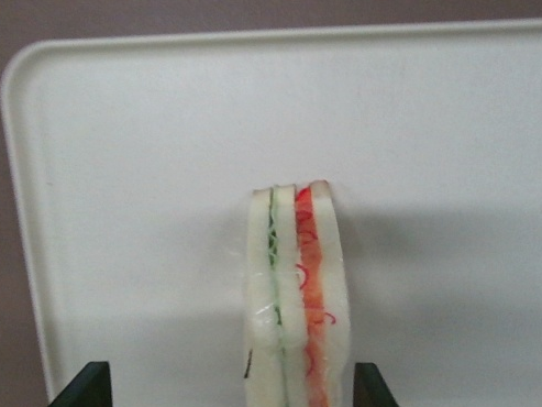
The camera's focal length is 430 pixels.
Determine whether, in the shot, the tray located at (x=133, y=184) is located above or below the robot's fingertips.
Above.

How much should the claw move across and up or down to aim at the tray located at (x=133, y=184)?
7.0 centimetres left, then 6.5 centimetres up.

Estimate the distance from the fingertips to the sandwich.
Roughly 4.7 centimetres.

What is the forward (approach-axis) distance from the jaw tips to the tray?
Roughly 11.2 centimetres.

